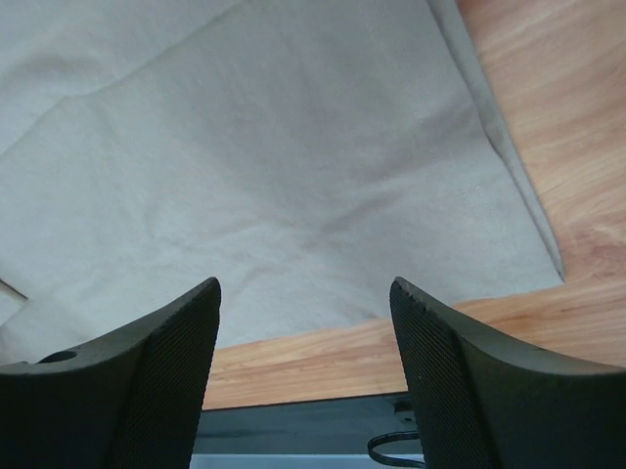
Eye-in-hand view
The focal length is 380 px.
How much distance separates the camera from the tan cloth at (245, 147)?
The distance between the lens and the tan cloth at (245, 147) is 19.1 centimeters.
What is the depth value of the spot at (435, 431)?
The photo places the spot at (435, 431) at a depth of 9.9 centimeters.
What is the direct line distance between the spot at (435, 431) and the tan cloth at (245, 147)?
The vector from the spot at (435, 431) to the tan cloth at (245, 147) has a length of 14.8 centimeters.
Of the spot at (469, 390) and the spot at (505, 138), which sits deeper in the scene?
Between the spot at (469, 390) and the spot at (505, 138), the more distant from the lens is the spot at (505, 138).
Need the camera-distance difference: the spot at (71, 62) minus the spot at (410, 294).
Relative to the spot at (410, 294), the spot at (71, 62) is further back by 5.6 centimeters.
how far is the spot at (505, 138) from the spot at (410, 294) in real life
The direct distance between the spot at (410, 294) and the spot at (505, 138) works out to 8.7 centimeters.
